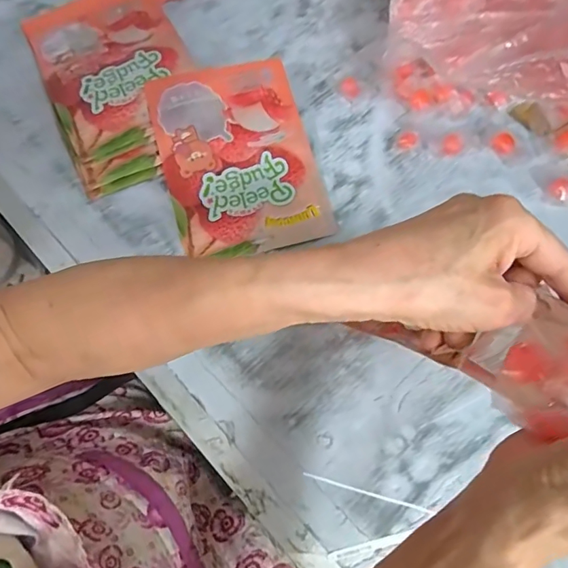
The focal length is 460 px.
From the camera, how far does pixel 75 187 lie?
49.6cm

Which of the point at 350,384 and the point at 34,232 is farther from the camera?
the point at 34,232

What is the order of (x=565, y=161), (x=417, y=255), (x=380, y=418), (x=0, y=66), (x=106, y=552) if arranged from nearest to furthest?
(x=417, y=255)
(x=106, y=552)
(x=380, y=418)
(x=565, y=161)
(x=0, y=66)

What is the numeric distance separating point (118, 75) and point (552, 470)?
528mm

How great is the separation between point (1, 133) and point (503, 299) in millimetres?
568

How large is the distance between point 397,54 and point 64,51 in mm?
382

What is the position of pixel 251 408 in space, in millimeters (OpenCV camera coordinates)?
(-29, 111, 408)

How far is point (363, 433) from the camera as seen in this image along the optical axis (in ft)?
1.302

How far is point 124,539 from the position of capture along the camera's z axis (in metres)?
0.330

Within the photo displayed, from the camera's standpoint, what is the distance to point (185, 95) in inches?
19.52

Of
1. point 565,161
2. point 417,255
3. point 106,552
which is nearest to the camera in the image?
point 417,255

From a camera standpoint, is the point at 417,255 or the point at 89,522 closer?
the point at 417,255

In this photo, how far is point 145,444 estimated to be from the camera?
0.429 metres

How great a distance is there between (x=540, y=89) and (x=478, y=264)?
23.1cm

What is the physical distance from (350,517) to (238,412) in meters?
0.126

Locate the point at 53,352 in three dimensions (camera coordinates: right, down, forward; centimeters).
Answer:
(-13.3, 3.9, 26.3)

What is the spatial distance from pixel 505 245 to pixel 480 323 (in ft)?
0.123

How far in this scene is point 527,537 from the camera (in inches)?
7.68

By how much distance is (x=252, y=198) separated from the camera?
1.586ft

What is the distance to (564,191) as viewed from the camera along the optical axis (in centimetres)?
46.1

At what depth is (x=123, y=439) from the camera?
427 mm

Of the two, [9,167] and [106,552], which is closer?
[106,552]

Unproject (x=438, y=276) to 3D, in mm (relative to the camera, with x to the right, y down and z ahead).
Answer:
(67, -3, 199)
